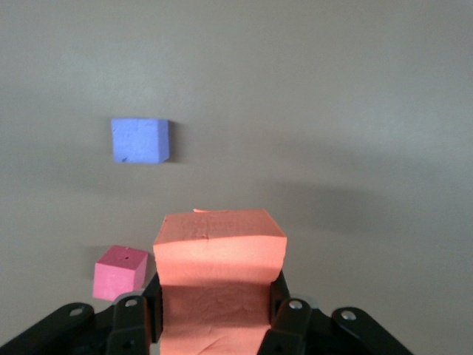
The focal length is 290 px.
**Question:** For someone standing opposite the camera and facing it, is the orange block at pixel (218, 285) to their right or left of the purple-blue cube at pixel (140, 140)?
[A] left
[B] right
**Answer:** A

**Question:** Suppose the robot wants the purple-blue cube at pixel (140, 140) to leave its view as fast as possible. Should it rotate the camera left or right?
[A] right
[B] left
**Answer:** A

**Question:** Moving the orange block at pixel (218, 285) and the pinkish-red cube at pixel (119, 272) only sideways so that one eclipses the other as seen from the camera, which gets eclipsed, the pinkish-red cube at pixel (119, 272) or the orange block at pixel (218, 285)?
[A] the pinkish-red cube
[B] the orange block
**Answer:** A

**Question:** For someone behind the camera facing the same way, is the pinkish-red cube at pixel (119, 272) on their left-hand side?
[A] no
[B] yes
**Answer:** B

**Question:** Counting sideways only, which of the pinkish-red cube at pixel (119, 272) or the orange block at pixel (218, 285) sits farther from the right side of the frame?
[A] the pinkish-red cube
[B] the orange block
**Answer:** A

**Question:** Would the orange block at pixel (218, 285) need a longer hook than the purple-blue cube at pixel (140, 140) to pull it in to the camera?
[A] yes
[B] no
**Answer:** B

